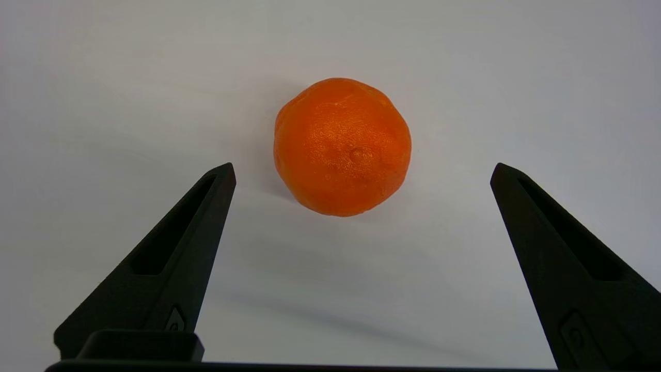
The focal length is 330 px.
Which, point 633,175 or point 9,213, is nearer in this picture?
point 9,213

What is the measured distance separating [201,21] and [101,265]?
6.82 inches

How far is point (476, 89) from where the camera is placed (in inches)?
10.02

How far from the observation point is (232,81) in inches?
8.85

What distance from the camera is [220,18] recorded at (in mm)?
221

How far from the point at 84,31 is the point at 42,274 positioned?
6.18 inches

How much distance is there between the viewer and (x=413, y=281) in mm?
255

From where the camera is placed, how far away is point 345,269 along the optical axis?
24.5 cm

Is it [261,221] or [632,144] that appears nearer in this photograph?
[261,221]

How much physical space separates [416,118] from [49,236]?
10.22 inches

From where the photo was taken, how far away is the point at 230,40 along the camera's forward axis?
22.3 centimetres

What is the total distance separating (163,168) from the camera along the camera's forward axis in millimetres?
221

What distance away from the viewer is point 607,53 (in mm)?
272

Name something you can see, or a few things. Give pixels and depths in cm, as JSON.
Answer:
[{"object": "orange", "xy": [343, 146], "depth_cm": 14.2}]

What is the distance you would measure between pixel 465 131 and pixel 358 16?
0.382 feet

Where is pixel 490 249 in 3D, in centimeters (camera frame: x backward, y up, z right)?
(-26.5, -4.9, 12.7)

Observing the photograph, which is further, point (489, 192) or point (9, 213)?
point (489, 192)

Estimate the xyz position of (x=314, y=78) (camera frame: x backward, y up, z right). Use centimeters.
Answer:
(-23.4, 7.7, -1.2)
